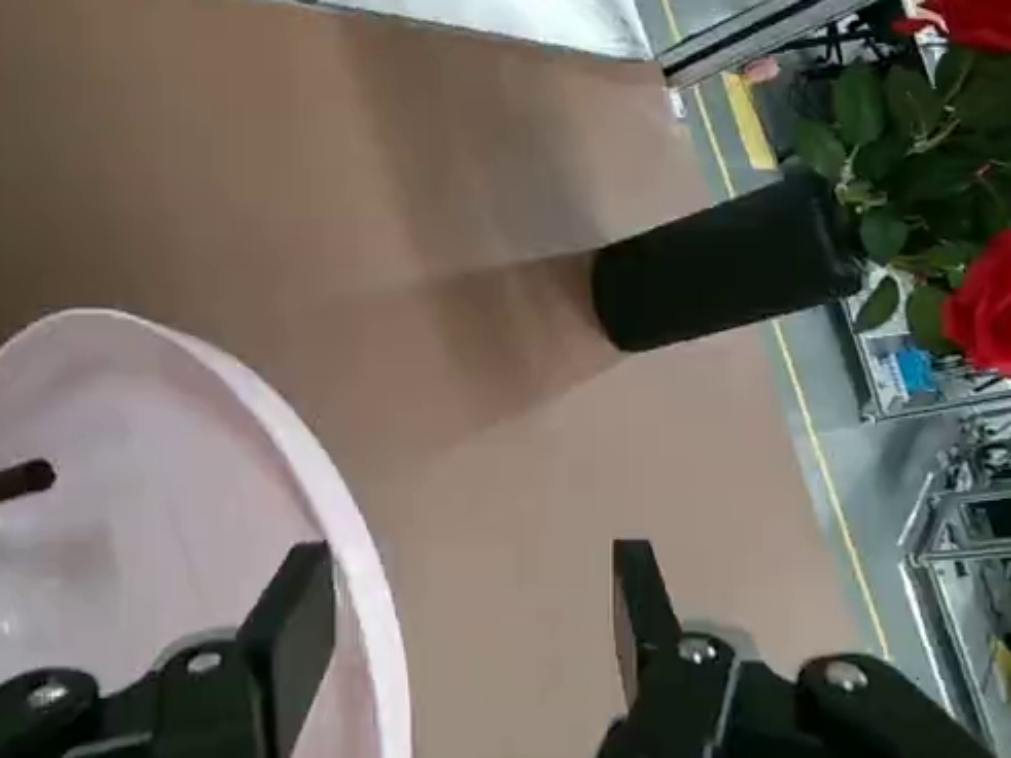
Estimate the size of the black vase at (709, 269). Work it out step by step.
Real span ≈ 19.8 cm
Edges: (596, 305), (850, 225)
Span in the image = √((850 − 596)² + (305 − 225)²) = 266 px
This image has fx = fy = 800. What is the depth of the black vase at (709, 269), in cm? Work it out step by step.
Distance = focal length × real span / span in the image = 800 × 19.8 / 266 = 59.5 cm
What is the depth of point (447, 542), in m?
0.45
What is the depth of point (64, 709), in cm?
9.6
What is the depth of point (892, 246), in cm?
53.5
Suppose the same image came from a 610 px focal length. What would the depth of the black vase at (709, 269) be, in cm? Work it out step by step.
Distance = focal length × real span / span in the image = 610 × 19.8 / 266 = 45.4 cm
